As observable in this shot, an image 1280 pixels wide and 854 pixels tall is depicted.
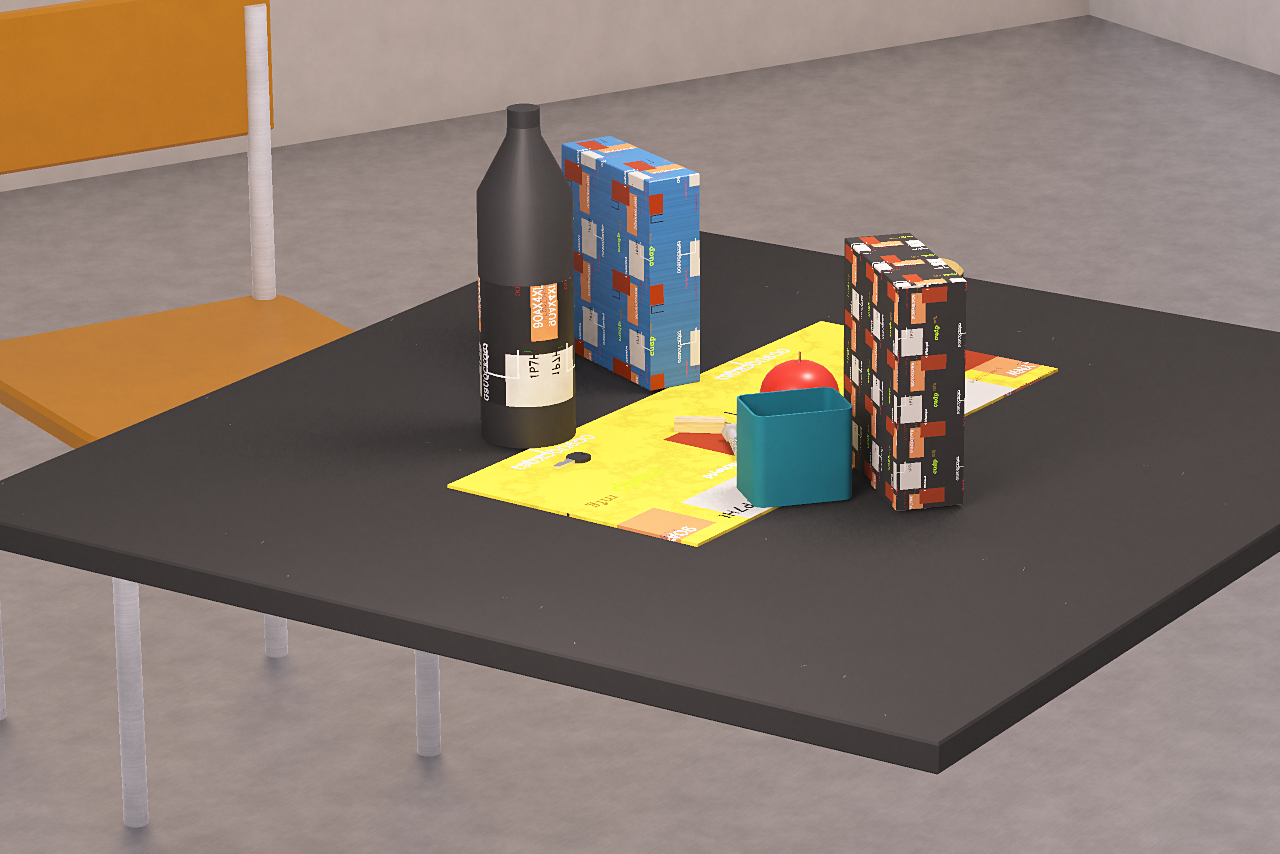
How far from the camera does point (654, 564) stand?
399.3cm

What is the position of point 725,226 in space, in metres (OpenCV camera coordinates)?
(0.139, -0.325, 7.557)

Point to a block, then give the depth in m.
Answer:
[699,424], 4.316 m

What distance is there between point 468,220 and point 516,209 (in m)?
3.40

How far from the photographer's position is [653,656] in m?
3.79

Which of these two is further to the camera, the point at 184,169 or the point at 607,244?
the point at 184,169

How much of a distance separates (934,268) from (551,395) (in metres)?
0.40

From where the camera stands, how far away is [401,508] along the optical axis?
4.13 metres

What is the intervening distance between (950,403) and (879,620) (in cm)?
30.1

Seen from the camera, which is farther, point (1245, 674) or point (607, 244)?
point (1245, 674)

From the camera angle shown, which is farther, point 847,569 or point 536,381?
point 536,381

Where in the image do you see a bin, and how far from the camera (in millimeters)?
(794,447), 4109 millimeters

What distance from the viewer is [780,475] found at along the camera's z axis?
4.11 meters

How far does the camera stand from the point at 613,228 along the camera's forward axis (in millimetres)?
4446

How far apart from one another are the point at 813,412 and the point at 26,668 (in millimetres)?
1875

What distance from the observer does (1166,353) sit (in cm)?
454.9

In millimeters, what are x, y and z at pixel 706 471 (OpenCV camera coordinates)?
(60, 40, 4214)

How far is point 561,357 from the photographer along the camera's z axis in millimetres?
4266

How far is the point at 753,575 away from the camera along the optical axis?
396.5 cm
